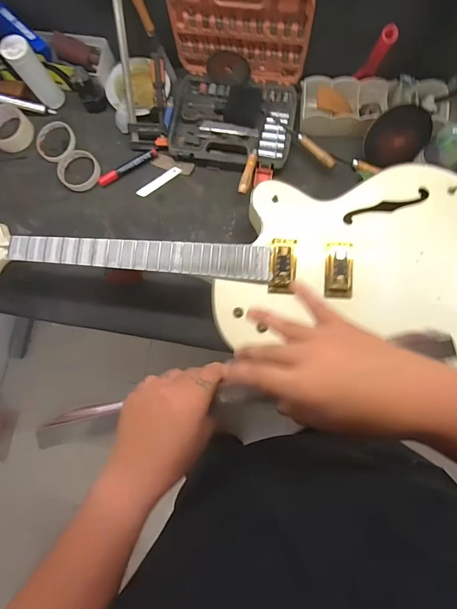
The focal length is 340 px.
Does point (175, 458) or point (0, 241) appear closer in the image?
point (175, 458)

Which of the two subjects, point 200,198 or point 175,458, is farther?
point 200,198

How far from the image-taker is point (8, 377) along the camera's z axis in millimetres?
1422

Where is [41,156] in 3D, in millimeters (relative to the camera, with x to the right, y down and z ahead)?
(-409, -323, 745)

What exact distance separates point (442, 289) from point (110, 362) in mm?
946

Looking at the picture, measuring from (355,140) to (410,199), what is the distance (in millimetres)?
179

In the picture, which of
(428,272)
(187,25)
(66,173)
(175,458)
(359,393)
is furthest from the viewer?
(66,173)

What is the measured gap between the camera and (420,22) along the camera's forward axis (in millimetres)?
615

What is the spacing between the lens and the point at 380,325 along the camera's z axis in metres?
0.561

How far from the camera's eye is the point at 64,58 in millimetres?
713

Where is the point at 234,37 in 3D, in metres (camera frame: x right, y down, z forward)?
(0.012, -0.497, 0.630)

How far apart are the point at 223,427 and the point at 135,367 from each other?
878 mm

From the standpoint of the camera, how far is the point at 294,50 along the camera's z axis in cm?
64.1

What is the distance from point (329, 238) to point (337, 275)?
6.7 centimetres

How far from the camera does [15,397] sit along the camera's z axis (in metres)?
1.448

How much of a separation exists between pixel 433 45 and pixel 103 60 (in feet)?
2.132

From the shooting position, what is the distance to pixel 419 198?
0.583 metres

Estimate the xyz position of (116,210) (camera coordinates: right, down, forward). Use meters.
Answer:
(-0.238, -0.201, 0.726)

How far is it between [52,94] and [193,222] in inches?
16.47

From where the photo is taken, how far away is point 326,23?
2.252 ft

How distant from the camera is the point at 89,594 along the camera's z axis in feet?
0.921

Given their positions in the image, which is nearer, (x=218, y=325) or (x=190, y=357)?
(x=218, y=325)

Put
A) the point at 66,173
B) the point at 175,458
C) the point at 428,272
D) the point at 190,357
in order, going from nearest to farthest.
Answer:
the point at 175,458 → the point at 428,272 → the point at 66,173 → the point at 190,357
